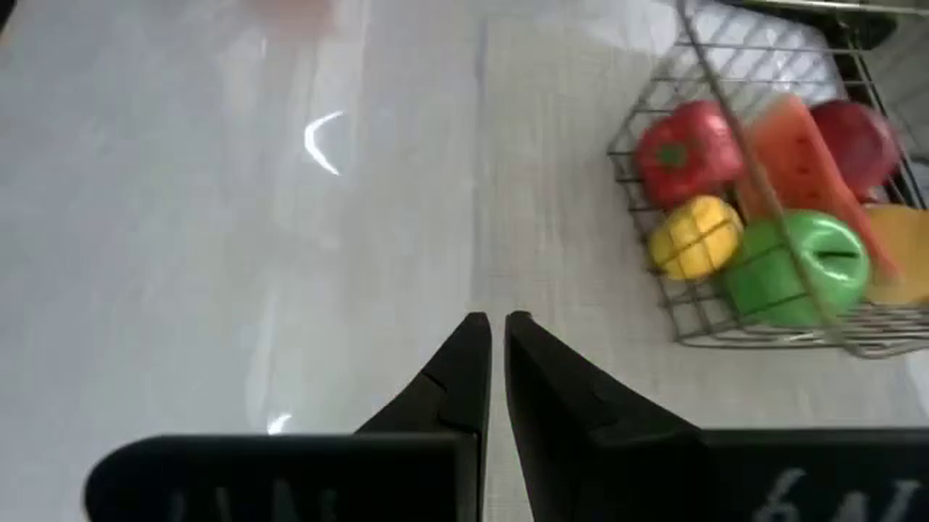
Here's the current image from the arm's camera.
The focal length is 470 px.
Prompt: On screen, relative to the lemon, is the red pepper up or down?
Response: Up

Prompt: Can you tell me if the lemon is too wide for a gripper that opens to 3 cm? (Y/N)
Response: Y

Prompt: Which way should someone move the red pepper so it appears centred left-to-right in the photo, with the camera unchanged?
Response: Left

